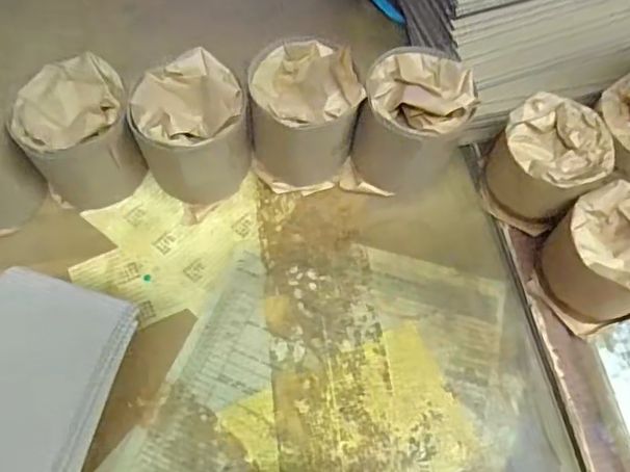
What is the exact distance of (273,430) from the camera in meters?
0.463

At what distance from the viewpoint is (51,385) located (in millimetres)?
379

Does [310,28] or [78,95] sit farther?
[310,28]

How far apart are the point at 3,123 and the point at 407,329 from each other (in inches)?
14.82

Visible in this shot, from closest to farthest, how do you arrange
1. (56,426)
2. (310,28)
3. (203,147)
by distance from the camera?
(56,426) < (203,147) < (310,28)

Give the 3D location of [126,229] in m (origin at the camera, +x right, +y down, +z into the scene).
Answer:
(-0.174, -0.006, 0.534)

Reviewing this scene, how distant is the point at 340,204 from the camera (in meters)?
0.554

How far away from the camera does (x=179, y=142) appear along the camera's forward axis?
0.463 m

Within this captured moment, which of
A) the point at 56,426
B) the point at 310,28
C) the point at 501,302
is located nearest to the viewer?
the point at 56,426

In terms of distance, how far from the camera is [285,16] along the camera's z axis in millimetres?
661

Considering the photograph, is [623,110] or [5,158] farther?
[623,110]

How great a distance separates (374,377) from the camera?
48.2 centimetres

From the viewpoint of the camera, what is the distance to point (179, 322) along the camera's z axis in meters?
0.496

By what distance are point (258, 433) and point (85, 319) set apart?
0.541ft

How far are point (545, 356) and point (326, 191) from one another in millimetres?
245

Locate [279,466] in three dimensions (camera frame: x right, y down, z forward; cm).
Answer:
(-2.8, 18.0, 45.1)

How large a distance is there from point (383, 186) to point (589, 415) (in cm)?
26.7

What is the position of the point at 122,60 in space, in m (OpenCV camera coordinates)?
(-0.210, -0.191, 0.629)

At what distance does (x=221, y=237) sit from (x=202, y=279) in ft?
0.140

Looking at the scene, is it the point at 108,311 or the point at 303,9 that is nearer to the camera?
the point at 108,311

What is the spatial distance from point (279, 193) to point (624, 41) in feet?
1.305

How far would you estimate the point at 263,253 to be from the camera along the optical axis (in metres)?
0.526

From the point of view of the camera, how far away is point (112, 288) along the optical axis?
0.510m
